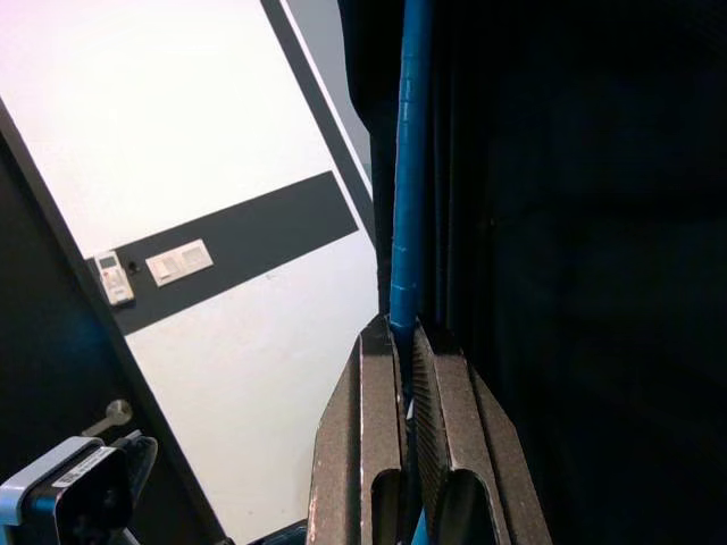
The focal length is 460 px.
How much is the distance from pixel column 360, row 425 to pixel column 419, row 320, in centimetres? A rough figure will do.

About 3 centimetres.

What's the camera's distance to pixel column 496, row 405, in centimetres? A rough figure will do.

About 7 centimetres.

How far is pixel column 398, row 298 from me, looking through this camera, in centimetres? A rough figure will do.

About 9 centimetres.

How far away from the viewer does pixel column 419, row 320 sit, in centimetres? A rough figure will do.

About 9 centimetres.

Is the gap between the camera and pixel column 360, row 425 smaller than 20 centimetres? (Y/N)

Y.

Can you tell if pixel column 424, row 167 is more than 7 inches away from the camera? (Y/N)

N.

